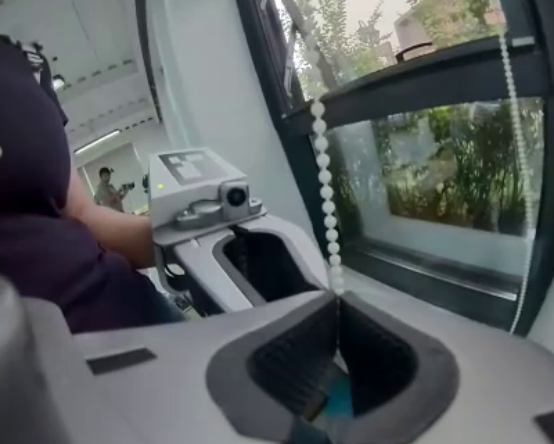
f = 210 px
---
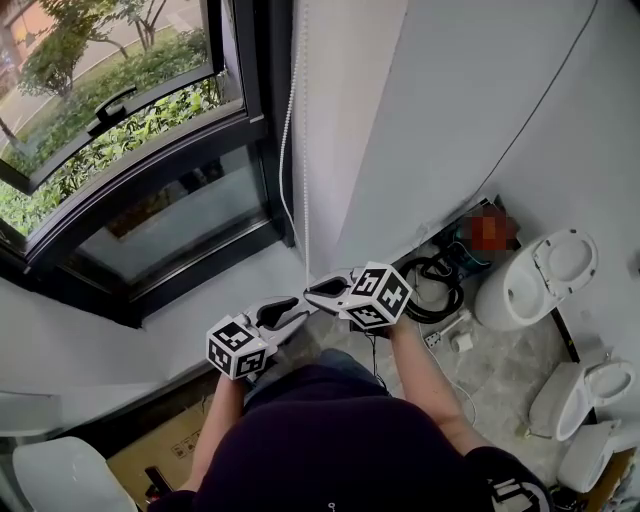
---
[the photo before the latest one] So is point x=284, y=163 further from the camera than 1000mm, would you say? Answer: No.
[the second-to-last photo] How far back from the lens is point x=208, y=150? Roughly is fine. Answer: 224mm.
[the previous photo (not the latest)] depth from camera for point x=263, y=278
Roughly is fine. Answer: 193mm.
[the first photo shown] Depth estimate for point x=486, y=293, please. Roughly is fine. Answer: 402mm.
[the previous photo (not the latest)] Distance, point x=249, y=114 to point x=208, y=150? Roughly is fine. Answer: 524mm.
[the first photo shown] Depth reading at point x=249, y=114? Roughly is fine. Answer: 665mm.
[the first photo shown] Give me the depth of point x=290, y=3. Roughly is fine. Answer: 530mm.
